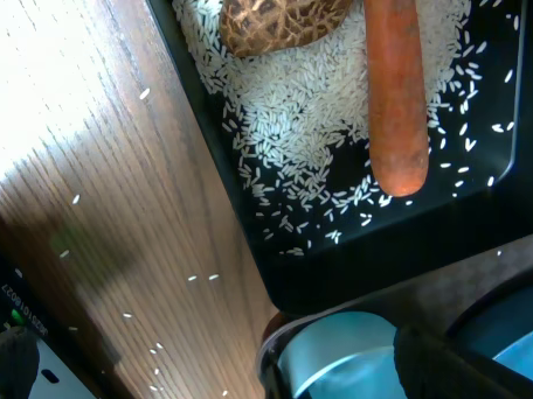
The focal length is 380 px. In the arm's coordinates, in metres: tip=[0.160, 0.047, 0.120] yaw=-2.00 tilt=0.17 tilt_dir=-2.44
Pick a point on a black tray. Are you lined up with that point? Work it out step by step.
Black tray: pixel (422, 235)
Going straight down, the gripper lands at: (178, 151)
Error right in the picture ≈ 0.153 m
Error up in the picture ≈ -0.058 m
Picture right, in the arm's axes = (cos(yaw), sin(yaw)) = (cos(-2.00), sin(-2.00)) = (-0.416, -0.909)
Picture up, in the arm's axes = (-sin(yaw), cos(yaw)) = (0.909, -0.416)
Move = error right × picture right + error up × picture up = 0.153 × (-0.416, -0.909) + (-0.058) × (0.909, -0.416) = (-0.116, -0.115) m
New position = tip + move = (0.160, 0.047) + (-0.116, -0.115) = (0.044, -0.068) m
Distance to move = √((-0.116)² + (-0.115)²) = 0.163 m
Lined up (within 0.02 m)? 0.163 ≥ 0.02, so no
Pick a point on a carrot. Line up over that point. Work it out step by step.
Carrot: pixel (399, 158)
Going straight down, the gripper lands at: (178, 151)
Error right in the picture ≈ 0.110 m
Error up in the picture ≈ 0.004 m
Picture right, in the arm's axes = (cos(yaw), sin(yaw)) = (cos(-2.00), sin(-2.00)) = (-0.416, -0.909)
Picture up, in the arm's axes = (-sin(yaw), cos(yaw)) = (0.909, -0.416)
Move = error right × picture right + error up × picture up = 0.110 × (-0.416, -0.909) + 0.004 × (0.909, -0.416) = (-0.042, -0.102) m
New position = tip + move = (0.160, 0.047) + (-0.042, -0.102) = (0.118, -0.055) m
Distance to move = √((-0.042)² + (-0.102)²) = 0.110 m
Lined up before the move (within 0.02 m)? 0.110 ≥ 0.02, so no
